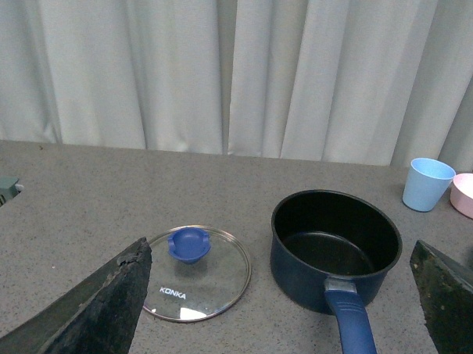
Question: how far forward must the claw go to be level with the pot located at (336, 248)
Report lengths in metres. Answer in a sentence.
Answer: In the pointing direction, the distance still to close between the jaws and the pot located at (336, 248) is 0.301 m.

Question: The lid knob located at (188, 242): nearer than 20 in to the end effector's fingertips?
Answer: Yep

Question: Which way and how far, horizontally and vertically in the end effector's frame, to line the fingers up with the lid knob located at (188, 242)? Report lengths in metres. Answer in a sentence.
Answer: In the end effector's frame, pointing the fingers straight at the lid knob located at (188, 242) calls for a shift of 0.092 m left and 0.201 m down.

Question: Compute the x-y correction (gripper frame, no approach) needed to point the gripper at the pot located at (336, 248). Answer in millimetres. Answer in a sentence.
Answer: To center the pot located at (336, 248) on the tool axis, the gripper moves 126 mm right and 253 mm down.

